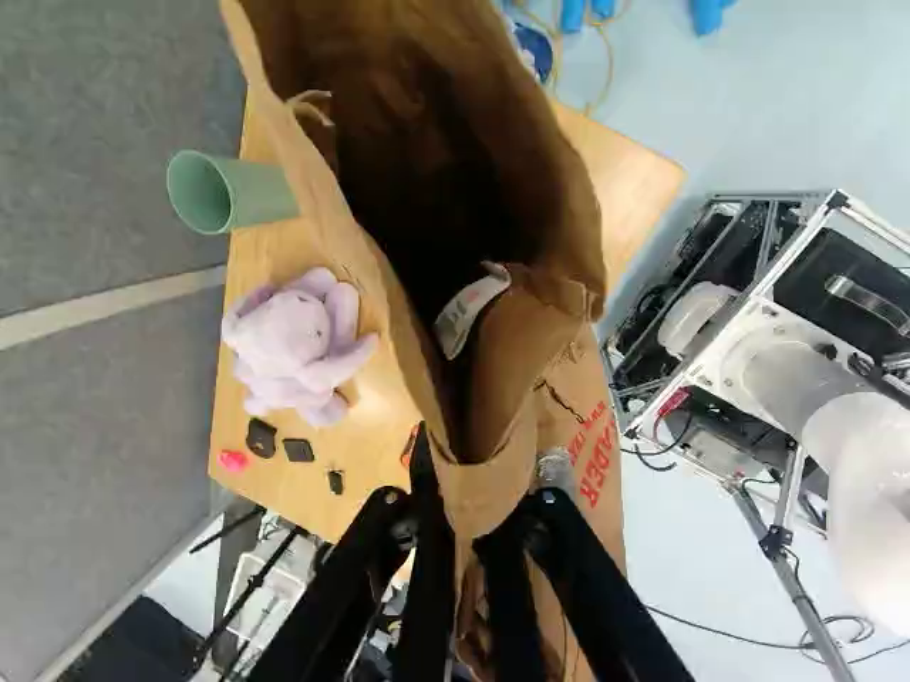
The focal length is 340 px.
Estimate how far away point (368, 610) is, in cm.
10.5
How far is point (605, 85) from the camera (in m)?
0.946
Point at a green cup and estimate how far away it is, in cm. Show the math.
Position in the image: (249, 193)
Edges: (233, 158), (233, 229)
Apparent span = 229 − 158 = 71 px
Real span ≈ 8.2 cm
Distance = focal length × real span / apparent span = 340 × 8.2 / 71 = 39.3 cm
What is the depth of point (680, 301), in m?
0.783
